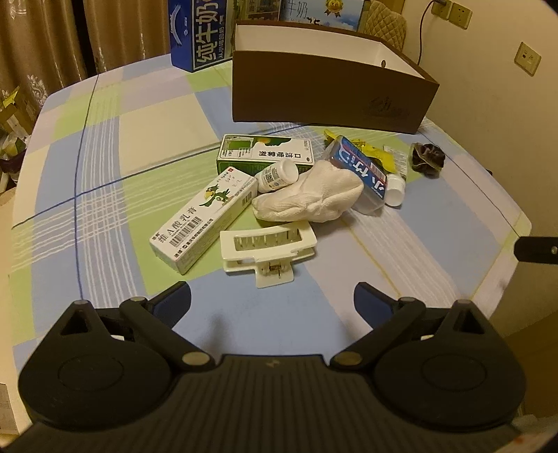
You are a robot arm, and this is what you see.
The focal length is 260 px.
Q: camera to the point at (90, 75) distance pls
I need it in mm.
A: 1058 mm.
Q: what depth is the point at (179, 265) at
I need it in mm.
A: 219 mm.
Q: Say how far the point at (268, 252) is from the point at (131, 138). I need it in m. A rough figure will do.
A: 0.29 m.
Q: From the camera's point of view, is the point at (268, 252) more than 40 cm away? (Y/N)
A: N.
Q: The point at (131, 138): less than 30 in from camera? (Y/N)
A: Y.
